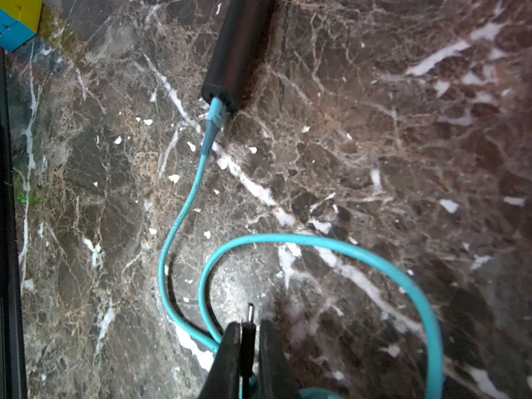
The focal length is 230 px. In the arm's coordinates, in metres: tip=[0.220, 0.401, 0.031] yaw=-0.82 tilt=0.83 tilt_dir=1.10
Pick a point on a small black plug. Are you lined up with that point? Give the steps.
Small black plug: pixel (248, 339)
Spot straight below the gripper: (248, 331)
Error right in the image ≈ 0.001 m
Error up in the image ≈ -0.001 m
Image right, in the arm's axes = (cos(yaw), sin(yaw)) = (cos(-0.82), sin(-0.82)) = (0.682, -0.731)
Image up, in the arm's axes = (-sin(yaw), cos(yaw)) = (0.731, 0.682)
Move = error right × image right + error up × image up = 0.001 × (0.682, -0.731) + (-0.001) × (0.731, 0.682) = (0.000, -0.001) m
Target = tip + move = (0.220, 0.401) + (0.000, -0.001) = (0.220, 0.400) m
Distance to move = √(0.000² + (-0.001)²) = 0.001 m
Lined up (within 0.02 m)? 0.001 < 0.02, so yes
